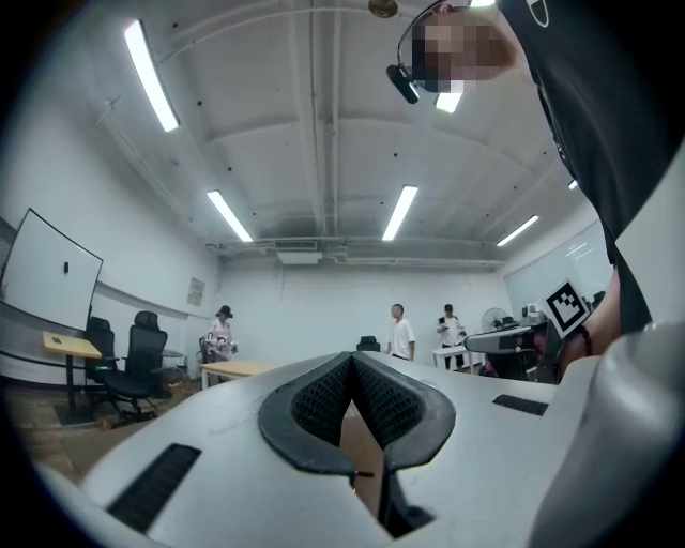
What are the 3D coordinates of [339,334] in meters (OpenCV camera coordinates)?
(-0.165, 1.355, 3.425)

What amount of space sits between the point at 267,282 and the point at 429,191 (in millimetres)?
4220

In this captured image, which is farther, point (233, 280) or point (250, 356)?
point (233, 280)

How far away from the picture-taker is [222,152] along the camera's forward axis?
1.689m

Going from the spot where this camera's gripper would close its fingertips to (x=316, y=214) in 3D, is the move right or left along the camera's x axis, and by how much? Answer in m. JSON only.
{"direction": "left", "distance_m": 0.629}

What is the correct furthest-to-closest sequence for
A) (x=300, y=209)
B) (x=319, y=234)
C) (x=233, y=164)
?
(x=319, y=234), (x=300, y=209), (x=233, y=164)

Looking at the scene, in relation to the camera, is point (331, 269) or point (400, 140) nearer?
point (400, 140)

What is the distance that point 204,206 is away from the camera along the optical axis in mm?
2428

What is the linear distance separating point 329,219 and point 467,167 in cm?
298.4

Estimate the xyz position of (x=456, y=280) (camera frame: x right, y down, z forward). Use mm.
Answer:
(3059, 226, 4050)

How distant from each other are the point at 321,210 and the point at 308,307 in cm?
214.0

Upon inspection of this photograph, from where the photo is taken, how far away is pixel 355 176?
256.4 cm

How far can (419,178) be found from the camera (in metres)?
2.614

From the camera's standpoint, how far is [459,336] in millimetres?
2737

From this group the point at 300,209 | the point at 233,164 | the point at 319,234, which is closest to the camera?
the point at 233,164

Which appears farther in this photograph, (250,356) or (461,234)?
(461,234)

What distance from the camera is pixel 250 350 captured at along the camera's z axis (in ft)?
10.228

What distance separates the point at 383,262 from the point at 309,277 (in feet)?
5.932

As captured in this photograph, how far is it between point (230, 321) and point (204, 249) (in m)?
1.813

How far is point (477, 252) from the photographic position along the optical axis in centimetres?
429.9

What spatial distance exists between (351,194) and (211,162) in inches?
96.95

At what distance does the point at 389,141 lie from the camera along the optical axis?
199.7 centimetres

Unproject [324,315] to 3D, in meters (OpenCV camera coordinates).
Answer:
(-0.508, 0.957, 3.566)

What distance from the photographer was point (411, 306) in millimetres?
3725

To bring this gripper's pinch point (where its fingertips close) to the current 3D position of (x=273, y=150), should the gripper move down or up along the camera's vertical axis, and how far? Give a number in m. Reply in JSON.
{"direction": "up", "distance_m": 1.819}

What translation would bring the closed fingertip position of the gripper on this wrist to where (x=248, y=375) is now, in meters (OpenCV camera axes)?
(-1.085, 1.068, 1.330)

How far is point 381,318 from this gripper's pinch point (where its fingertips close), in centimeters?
370.6
